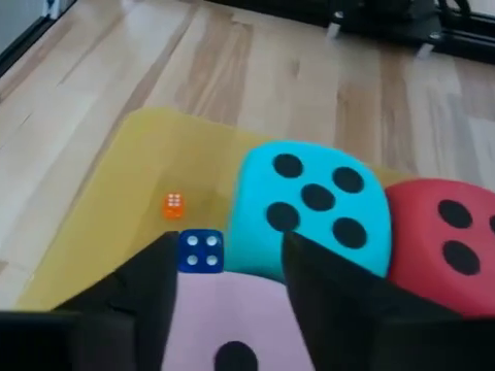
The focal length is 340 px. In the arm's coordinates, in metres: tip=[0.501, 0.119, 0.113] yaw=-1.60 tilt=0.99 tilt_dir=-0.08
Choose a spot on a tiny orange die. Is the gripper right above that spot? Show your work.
Tiny orange die: pixel (173, 206)
Where the gripper would land: (218, 287)
Gap right in the picture ≈ -0.022 m
Gap up in the picture ≈ 0.080 m
Picture right, in the arm's axes = (cos(yaw), sin(yaw)) = (cos(-1.60), sin(-1.60)) = (-0.029, -1.000)
Picture up, in the arm's axes = (-sin(yaw), cos(yaw)) = (1.000, -0.029)
Move = gap right × picture right + gap up × picture up = -0.022 × (-0.029, -1.000) + 0.080 × (1.000, -0.029) = (0.081, 0.020) m
New position = tip + move = (0.501, 0.119) + (0.081, 0.020) = (0.582, 0.139) m
Distance to move = √(0.081² + 0.020²) = 0.083 m
Lined up (within 0.02 m)? 0.083 ≥ 0.02, so no
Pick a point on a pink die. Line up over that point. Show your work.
Pink die: pixel (224, 325)
Where the gripper would land: (218, 287)
Gap right in the picture ≈ 0.001 m
Gap up in the picture ≈ -0.016 m
Picture right, in the arm's axes = (cos(yaw), sin(yaw)) = (cos(-1.60), sin(-1.60)) = (-0.029, -1.000)
Picture up, in the arm's axes = (-sin(yaw), cos(yaw)) = (1.000, -0.029)
Move = gap right × picture right + gap up × picture up = 0.001 × (-0.029, -1.000) + (-0.016) × (1.000, -0.029) = (-0.016, -0.001) m
New position = tip + move = (0.501, 0.119) + (-0.016, -0.001) = (0.485, 0.118) m
Distance to move = √((-0.016)² + (-0.001)²) = 0.016 m
Lined up to begin with (within 0.02 m)? 0.016 < 0.02, so yes
